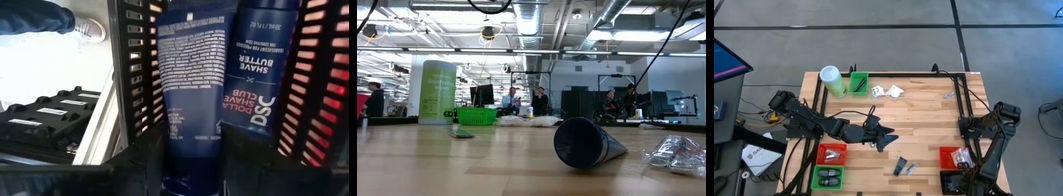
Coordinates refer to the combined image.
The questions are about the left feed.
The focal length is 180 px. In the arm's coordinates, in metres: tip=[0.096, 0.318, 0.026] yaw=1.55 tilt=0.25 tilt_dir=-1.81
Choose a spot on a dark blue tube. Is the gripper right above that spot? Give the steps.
Dark blue tube: at (191, 81)
Spot straight below the gripper: (191, 128)
Gap right in the picture ≈ 0.000 m
Gap up in the picture ≈ 0.032 m
Picture right, in the arm's axes = (cos(yaw), sin(yaw)) = (cos(1.55), sin(1.55)) = (0.021, 1.000)
Picture up, in the arm's axes = (-sin(yaw), cos(yaw)) = (-1.000, 0.021)
Move = gap right * picture right + gap up * picture up = 0.000 * (0.021, 1.000) + 0.032 * (-1.000, 0.021) = (-0.032, 0.001) m
Target = tip + move = (0.096, 0.318) + (-0.032, 0.001) = (0.064, 0.319) m
Distance to move = sqrt((-0.032)^2 + 0.001^2) = 0.032 m
Lined up (within 0.02 m)? 0.032 >= 0.02, so no
